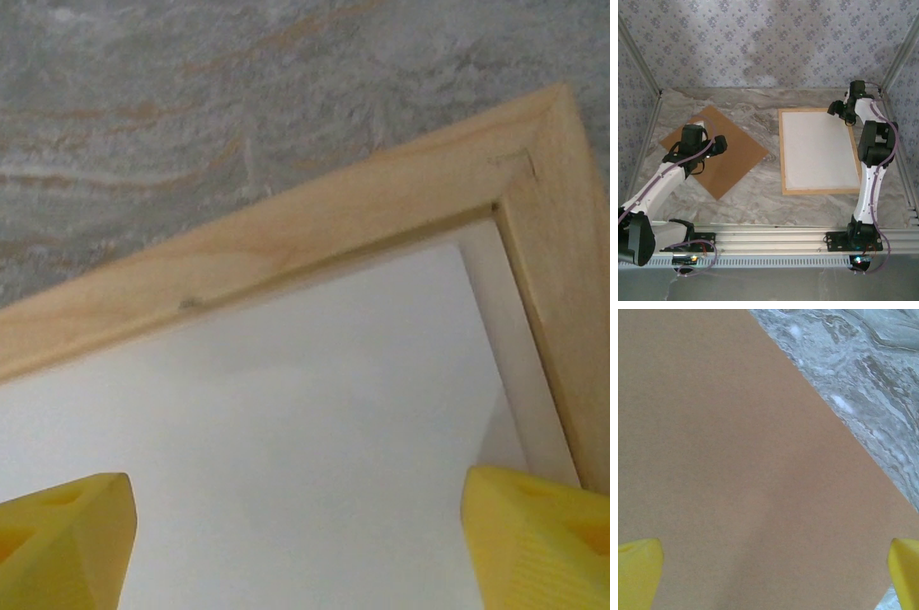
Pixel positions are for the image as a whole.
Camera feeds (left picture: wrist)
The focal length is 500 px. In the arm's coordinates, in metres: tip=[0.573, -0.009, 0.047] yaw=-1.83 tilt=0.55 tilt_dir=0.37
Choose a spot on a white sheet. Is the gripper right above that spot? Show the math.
White sheet: pixel (304, 421)
Going straight down, the gripper lands at: (331, 457)
Gap right in the picture ~ -0.007 m
Gap up in the picture ~ 0.007 m
Picture right, in the arm's axes = (cos(yaw), sin(yaw)) = (cos(-1.83), sin(-1.83)) = (-0.256, -0.967)
Picture up, in the arm's axes = (-sin(yaw), cos(yaw)) = (0.967, -0.256)
Move = gap right * picture right + gap up * picture up = -0.007 * (-0.256, -0.967) + 0.007 * (0.967, -0.256) = (0.009, 0.005) m
Target = tip + move = (0.573, -0.009) + (0.009, 0.005) = (0.582, -0.004) m
Length of the move = sqrt(0.009**2 + 0.005**2) = 0.010 m
Lined up (within 0.02 m)? 0.010 < 0.02, so yes
